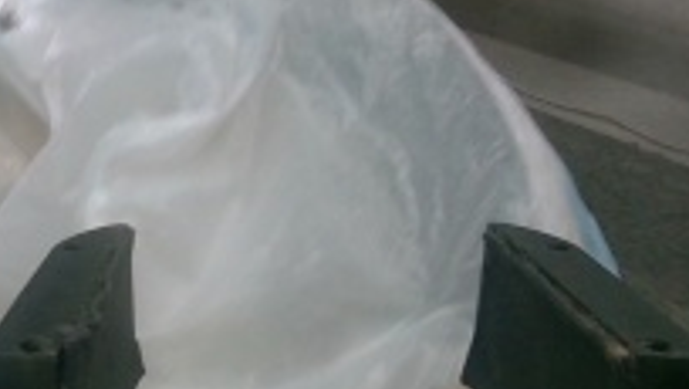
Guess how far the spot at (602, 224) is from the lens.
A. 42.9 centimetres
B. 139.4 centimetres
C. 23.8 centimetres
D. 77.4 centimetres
B

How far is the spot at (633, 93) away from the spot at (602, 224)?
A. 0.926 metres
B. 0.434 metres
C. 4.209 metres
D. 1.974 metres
B

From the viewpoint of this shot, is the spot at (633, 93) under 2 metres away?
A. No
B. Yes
B

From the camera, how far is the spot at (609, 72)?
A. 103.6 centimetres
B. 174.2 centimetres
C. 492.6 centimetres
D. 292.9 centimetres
B

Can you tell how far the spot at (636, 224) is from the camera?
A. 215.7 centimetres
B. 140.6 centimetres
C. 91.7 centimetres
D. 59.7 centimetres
B

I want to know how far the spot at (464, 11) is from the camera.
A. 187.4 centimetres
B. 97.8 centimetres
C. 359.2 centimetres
A

